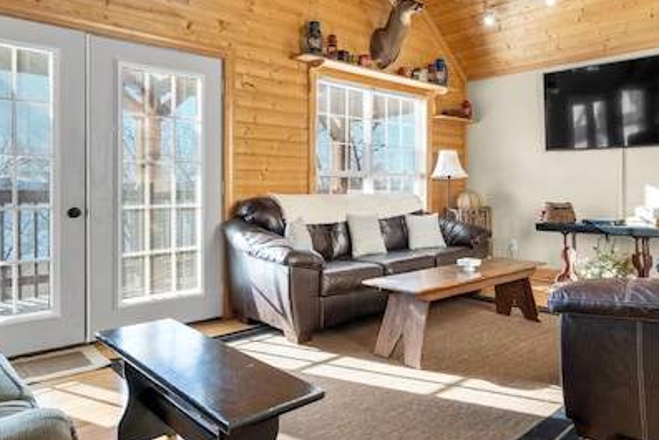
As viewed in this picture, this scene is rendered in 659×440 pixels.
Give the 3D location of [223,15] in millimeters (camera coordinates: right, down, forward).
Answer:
(-832, -1639, 4093)

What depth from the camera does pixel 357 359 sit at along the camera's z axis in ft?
10.2

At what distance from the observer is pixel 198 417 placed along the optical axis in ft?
5.96

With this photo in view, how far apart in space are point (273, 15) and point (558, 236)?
12.1 ft

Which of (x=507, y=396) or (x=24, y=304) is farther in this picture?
(x=24, y=304)

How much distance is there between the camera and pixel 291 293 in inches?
134

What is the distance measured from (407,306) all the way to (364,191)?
8.14ft

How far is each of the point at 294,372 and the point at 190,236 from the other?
5.28 feet

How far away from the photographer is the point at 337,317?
363cm

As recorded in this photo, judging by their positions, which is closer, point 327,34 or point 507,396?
point 507,396

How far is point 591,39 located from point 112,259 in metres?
4.80

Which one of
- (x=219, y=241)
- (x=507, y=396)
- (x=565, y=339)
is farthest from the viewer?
(x=219, y=241)

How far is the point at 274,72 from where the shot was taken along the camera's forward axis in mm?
4435

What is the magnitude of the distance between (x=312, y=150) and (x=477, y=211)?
2.15m

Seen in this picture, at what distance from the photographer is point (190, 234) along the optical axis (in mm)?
4091

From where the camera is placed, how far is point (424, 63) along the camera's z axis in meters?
5.77

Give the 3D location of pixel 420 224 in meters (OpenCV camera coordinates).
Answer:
(0.89, 0.04, 4.77)

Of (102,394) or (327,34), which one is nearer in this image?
(102,394)

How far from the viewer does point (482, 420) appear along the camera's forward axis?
224 centimetres

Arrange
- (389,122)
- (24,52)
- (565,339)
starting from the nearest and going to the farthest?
(565,339) → (24,52) → (389,122)

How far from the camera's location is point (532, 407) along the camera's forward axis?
92.3 inches

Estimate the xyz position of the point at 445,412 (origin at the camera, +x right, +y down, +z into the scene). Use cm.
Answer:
(54, 88, 234)

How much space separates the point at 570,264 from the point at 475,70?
271 centimetres
